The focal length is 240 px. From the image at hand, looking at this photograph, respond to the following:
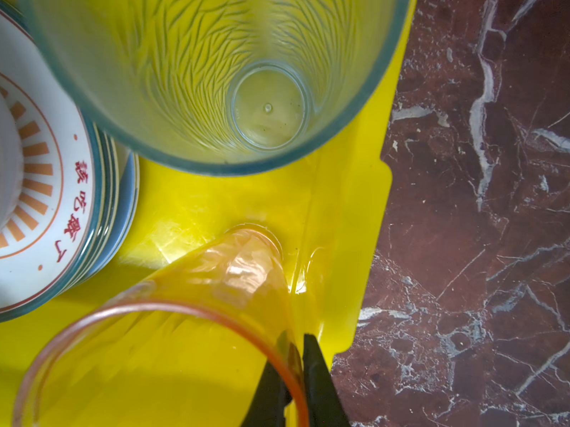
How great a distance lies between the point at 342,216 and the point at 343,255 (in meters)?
0.017

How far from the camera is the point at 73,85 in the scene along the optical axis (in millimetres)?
53

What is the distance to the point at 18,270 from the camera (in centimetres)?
17.5

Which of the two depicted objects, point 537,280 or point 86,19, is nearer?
point 86,19

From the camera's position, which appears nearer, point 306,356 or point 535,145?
point 306,356

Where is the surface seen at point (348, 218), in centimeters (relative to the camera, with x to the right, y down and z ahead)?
(2.9, 0.2, 10.9)

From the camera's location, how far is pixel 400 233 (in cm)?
21.0

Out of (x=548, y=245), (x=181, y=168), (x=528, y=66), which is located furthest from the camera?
(x=548, y=245)

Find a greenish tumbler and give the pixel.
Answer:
[217, 74]

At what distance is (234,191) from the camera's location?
199 millimetres

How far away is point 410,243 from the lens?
21.1 centimetres

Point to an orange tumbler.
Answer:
[187,333]

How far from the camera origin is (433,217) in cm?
20.7

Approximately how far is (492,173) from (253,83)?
21.2 cm

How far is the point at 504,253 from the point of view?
0.696 ft

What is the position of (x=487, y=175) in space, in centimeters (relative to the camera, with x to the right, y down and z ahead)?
(17.5, -3.1, 20.0)

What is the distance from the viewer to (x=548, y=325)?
224mm

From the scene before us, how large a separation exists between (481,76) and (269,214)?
20.2 cm

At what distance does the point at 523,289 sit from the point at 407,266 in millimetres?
115
